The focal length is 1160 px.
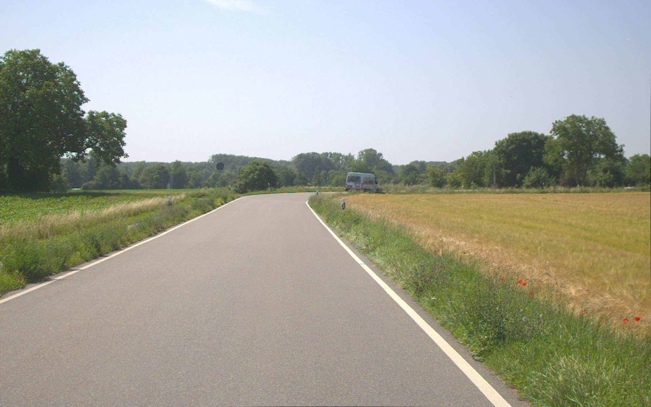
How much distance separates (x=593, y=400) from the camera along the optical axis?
739 cm

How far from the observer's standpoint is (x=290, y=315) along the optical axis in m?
13.6

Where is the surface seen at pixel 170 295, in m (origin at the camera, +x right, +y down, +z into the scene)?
(-2.13, 1.32, 16.15)

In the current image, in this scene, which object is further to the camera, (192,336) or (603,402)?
(192,336)

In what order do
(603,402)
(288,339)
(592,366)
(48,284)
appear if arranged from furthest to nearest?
(48,284) → (288,339) → (592,366) → (603,402)

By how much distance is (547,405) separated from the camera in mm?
8075

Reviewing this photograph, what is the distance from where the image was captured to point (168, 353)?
413 inches

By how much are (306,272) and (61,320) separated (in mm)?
7603

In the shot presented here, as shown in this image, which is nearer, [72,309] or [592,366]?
[592,366]

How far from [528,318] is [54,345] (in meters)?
4.64

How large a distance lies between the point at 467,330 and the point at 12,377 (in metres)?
4.72

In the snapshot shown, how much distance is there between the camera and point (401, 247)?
23639mm

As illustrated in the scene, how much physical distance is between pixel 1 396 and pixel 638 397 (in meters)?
4.50

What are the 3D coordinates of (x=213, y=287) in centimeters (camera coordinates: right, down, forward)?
(-163, 130, 1724)

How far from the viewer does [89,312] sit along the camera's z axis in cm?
1420

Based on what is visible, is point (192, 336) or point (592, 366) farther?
point (192, 336)

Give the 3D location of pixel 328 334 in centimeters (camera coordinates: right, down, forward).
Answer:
(5, 138, 1196)

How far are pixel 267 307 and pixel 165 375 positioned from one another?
16.9 feet

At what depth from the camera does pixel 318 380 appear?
920cm

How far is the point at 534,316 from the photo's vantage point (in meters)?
9.58

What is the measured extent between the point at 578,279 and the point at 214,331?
9.17 m

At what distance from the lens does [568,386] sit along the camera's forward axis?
25.5 feet

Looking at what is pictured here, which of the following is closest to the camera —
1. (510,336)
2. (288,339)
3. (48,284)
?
(510,336)
